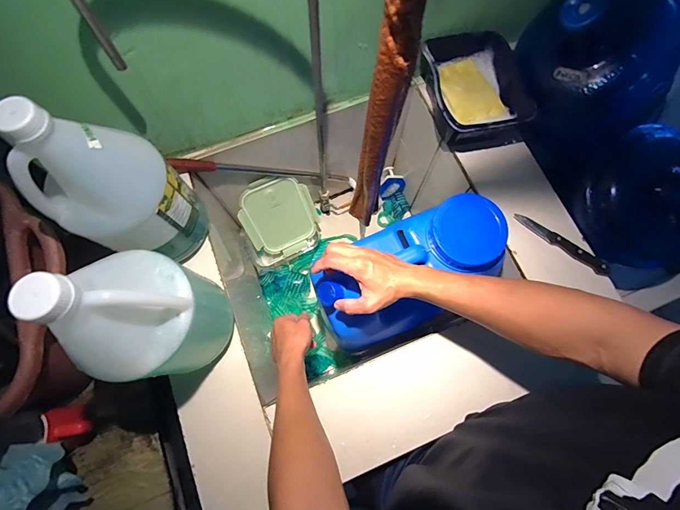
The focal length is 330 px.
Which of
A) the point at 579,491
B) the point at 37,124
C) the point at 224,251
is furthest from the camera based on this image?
the point at 224,251

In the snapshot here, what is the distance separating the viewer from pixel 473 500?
0.242m

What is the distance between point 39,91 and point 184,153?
22.1cm

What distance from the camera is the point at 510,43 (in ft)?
2.091

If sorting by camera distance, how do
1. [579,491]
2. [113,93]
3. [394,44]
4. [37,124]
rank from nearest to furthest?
[579,491], [394,44], [37,124], [113,93]

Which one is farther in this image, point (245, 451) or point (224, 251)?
point (224, 251)

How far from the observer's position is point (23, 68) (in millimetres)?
413

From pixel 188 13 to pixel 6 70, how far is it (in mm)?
226

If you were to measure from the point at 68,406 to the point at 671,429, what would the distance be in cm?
74.5

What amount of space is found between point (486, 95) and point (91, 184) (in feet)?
2.160

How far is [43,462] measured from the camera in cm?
43.5

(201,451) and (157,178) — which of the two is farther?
(201,451)

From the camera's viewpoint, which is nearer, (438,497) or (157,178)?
(438,497)

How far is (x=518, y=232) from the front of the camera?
609 millimetres

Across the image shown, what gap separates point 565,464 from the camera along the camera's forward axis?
0.239 metres

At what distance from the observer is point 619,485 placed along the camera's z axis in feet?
0.631

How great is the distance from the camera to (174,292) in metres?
0.388

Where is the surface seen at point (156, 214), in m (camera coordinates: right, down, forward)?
(-0.242, -0.054, 0.440)

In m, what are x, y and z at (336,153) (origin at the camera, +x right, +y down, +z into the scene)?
(-0.009, -0.291, 0.950)

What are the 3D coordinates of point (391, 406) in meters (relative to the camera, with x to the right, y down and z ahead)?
(0.080, 0.234, 0.509)

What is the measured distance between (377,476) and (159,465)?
366 millimetres

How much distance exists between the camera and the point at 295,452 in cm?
37.1

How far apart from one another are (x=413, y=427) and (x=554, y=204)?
473 millimetres
